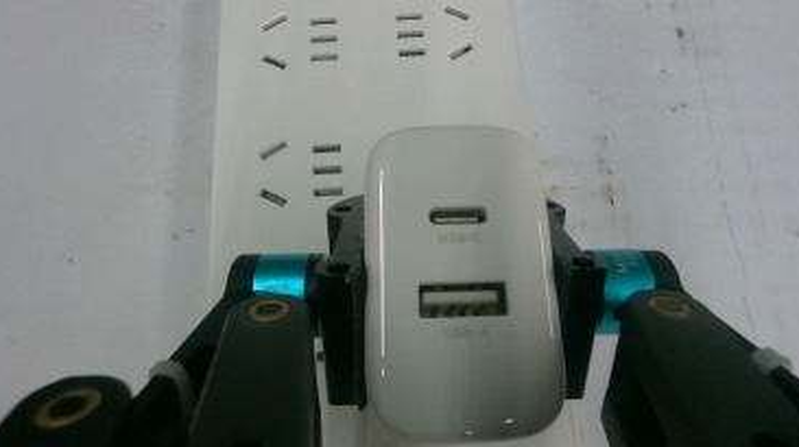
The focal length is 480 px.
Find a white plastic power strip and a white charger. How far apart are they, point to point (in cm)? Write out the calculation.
White plastic power strip: at (343, 70), depth ≈ 13.4 cm
White charger: at (463, 325), depth ≈ 8.3 cm
Offset across the image ≈ 7.1 cm
Depth offset = 13.4 − 8.3 = 5.1 cm
Total distance = √(offset across the image² + depth offset²) = √(7.1² + 5.1²) = 8.7 cm
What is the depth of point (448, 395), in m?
0.081
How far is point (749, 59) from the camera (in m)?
0.173
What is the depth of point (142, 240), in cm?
15.1
